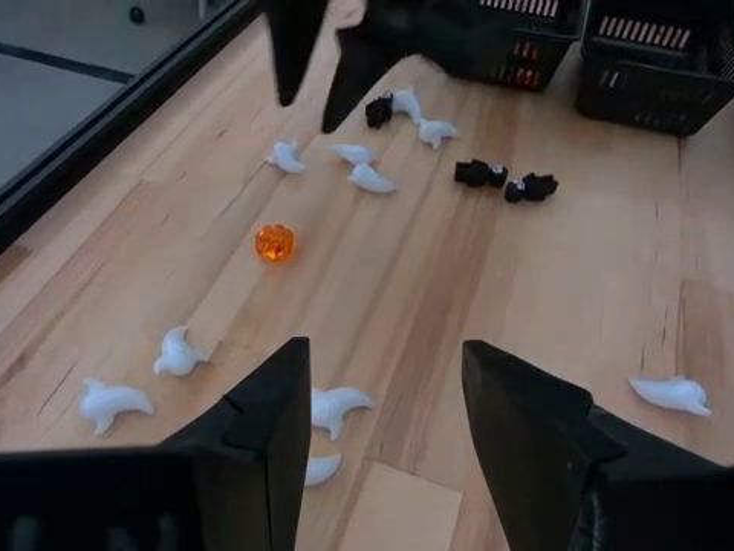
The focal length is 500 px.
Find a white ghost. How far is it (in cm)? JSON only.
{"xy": [676, 392], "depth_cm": 23.8}
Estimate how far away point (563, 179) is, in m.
0.339
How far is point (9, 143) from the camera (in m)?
1.721
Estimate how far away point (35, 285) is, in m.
0.282
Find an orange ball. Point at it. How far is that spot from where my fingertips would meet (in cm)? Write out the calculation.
Where the fingertips would meet: at (408, 366), depth ≈ 11.0 cm
Orange ball: at (276, 238), depth ≈ 29.2 cm
Forward = object depth - fingertip depth = 29.2 - 11.0 = 18.2 cm
Right of the fingertips ≈ -6.1 cm
Down from the fingertips ≈ -4.4 cm
Straight-line distance = √(forward² + right² + down²) = √(18.2² + (-6.1)² + (-4.4)²) = 19.7 cm
